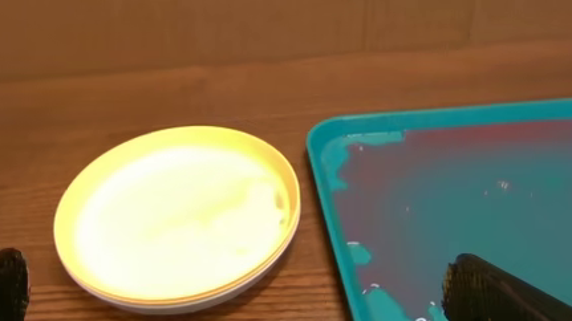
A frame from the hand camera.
the tray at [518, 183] lateral side relative to the gripper	right
the tray offset from the fingertips along pointing direction	21.8 centimetres
